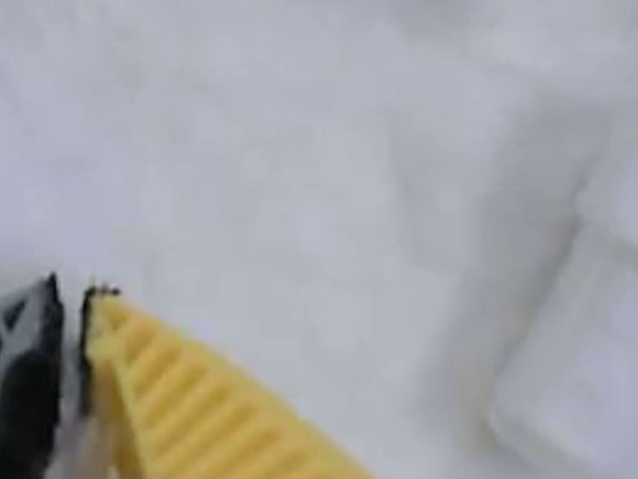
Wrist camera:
Depth comparison between the point at <341, 477> and the point at <477, 111>: which is farther? Use a full sentence.
Of the pair the point at <341, 477> and the point at <477, 111>, the one farther out is the point at <477, 111>.
Depth comparison between the point at <121, 416> and the point at <211, 62>: which is farther? Use a full sentence.
Of the pair the point at <121, 416> and the point at <211, 62>, the one farther out is the point at <211, 62>.
what is distance between the point at <160, 25> and the point at <121, 416>
Give it in centimetres. Use a full sentence.
The Euclidean distance from the point at <160, 25> to the point at <121, 416> measures 5.3 cm.
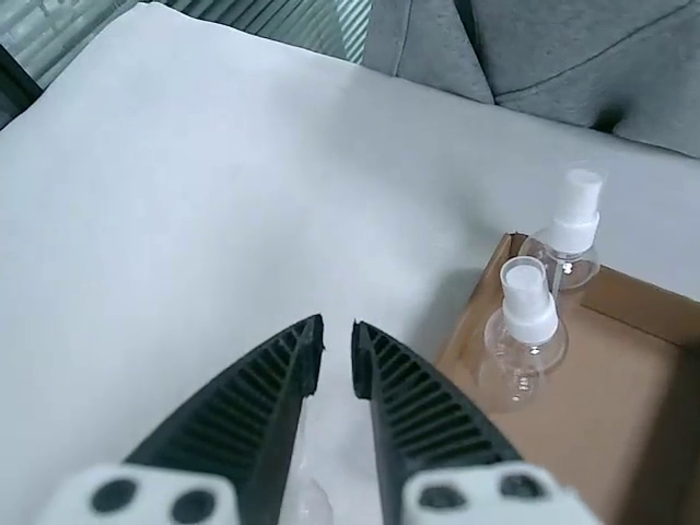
Depth comparison between the point at <550, 307> and the box seen at <614, 383>: which is farther? Use a full sentence.
Of the pair the point at <550, 307> and the box seen at <614, 383>, the one farther out is the box seen at <614, 383>.
Depth comparison between the point at <174, 386> and the point at <257, 42>: which is farther? Use a full sentence.
Of the pair the point at <174, 386> and the point at <257, 42>, the one farther out is the point at <257, 42>.
what is distance between the point at <174, 386> and the box seen at <614, 383>
Give it in centimetres. Use a full sentence.
The Euclidean distance from the point at <174, 386> to the box seen at <614, 383> measures 30.3 cm.
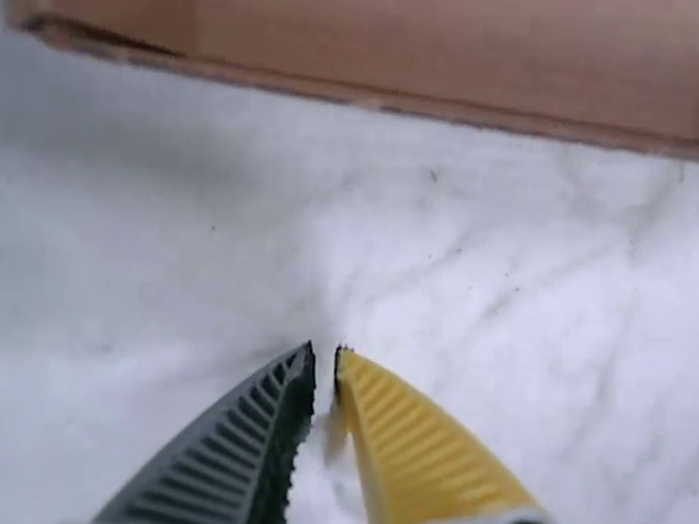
what is distance between the box wall seen at <384, 38> and the point at <648, 103>
Give it in centimetres. Use a full sentence.
The Euclidean distance from the box wall seen at <384, 38> to the point at <648, 103> measures 6.5 cm.
